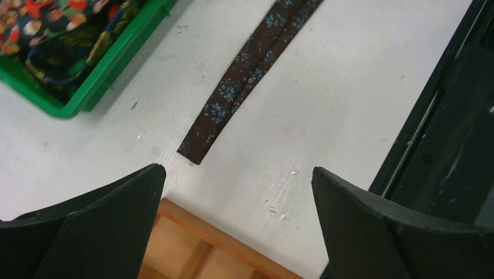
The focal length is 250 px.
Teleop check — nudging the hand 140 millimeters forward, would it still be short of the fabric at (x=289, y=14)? Yes.
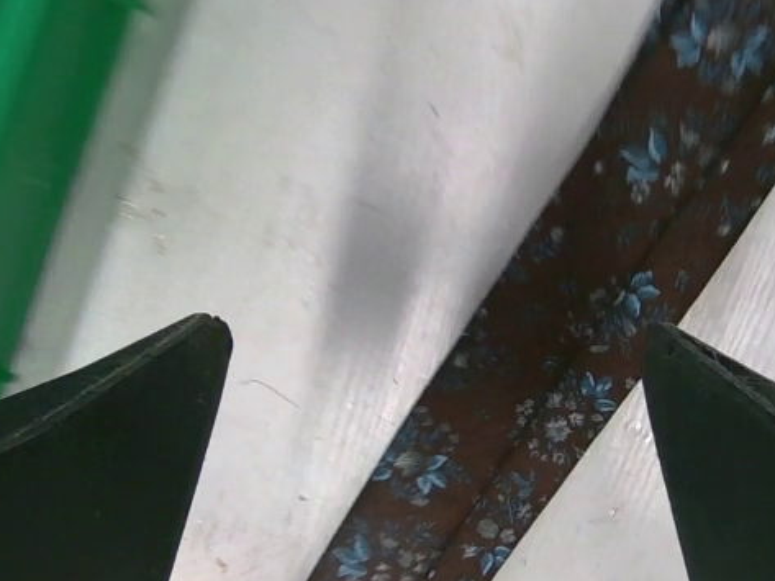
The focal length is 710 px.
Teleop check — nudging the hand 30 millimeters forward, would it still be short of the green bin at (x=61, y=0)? Yes.
